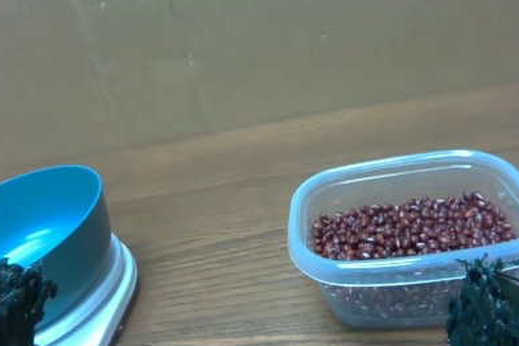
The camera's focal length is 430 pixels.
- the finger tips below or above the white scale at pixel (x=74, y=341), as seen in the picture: above
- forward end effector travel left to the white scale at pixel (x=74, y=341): 14.8 centimetres
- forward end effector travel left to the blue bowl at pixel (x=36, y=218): 26.4 centimetres
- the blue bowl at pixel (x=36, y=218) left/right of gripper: left
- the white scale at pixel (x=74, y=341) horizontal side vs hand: left
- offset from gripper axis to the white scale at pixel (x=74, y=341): left: 13.3 centimetres, down: 19.6 centimetres
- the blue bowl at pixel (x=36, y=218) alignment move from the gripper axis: left: 21.0 centimetres, down: 17.1 centimetres
